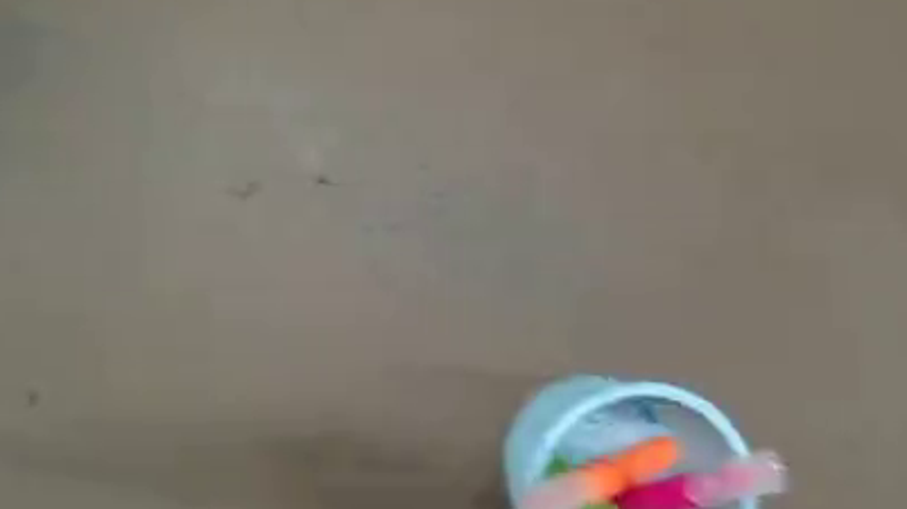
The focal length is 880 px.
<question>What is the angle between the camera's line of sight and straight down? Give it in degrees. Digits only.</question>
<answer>5</answer>
